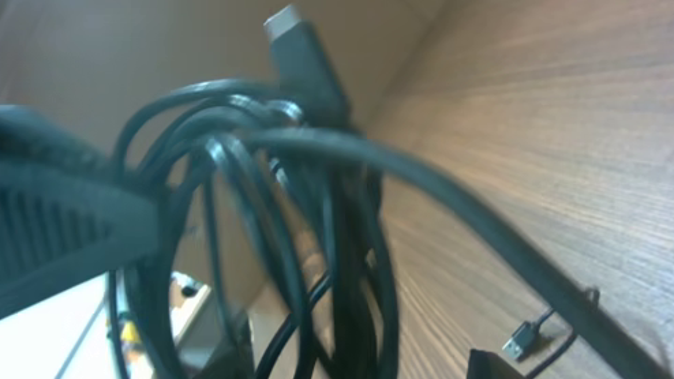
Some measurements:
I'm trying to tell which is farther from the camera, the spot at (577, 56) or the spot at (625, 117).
spot at (577, 56)

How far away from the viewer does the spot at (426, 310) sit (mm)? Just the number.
417

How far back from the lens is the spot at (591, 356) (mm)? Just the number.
257

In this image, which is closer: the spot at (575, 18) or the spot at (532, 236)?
spot at (532, 236)

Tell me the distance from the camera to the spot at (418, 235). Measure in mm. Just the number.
499

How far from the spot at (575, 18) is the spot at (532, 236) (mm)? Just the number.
261

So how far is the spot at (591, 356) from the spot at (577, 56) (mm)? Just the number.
297

